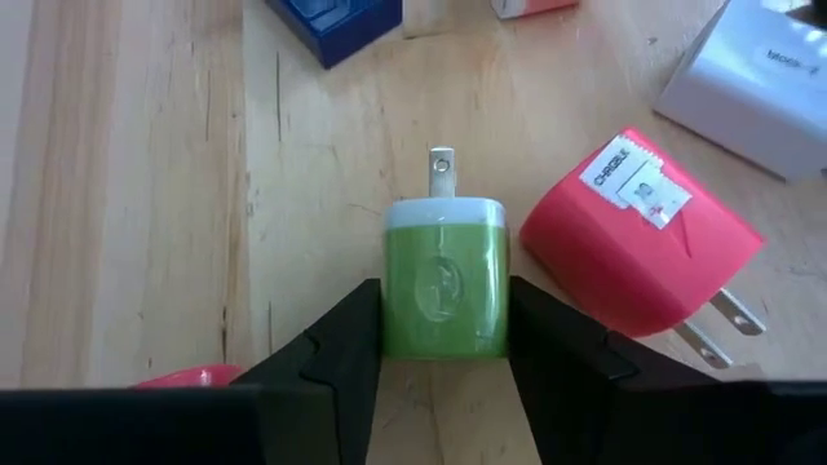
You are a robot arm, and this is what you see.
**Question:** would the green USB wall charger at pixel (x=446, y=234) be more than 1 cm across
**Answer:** Yep

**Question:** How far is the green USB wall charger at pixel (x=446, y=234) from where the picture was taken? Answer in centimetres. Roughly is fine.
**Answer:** I'd estimate 9 cm.

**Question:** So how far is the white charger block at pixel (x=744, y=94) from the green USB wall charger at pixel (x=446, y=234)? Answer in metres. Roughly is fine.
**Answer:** That's roughly 0.10 m.

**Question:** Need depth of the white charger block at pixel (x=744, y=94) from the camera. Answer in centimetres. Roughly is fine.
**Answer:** Its depth is about 11 cm.

